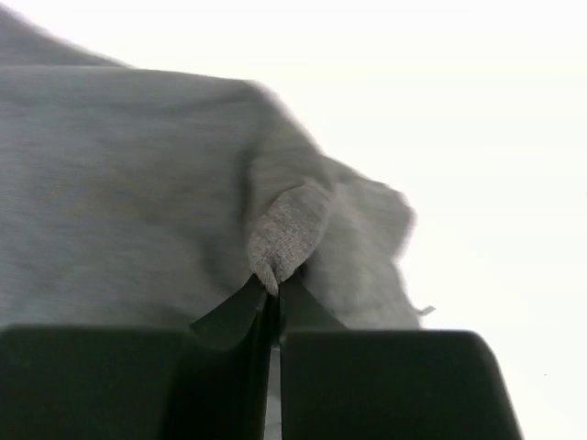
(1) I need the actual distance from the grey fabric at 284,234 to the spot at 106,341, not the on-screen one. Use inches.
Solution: 3.9 in
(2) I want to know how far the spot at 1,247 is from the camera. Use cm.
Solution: 16.0 cm
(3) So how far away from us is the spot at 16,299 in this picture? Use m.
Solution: 0.163 m
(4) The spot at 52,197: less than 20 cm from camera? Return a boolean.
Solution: true
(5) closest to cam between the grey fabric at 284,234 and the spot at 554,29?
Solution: the grey fabric at 284,234
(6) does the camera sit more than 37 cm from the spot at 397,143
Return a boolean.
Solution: false
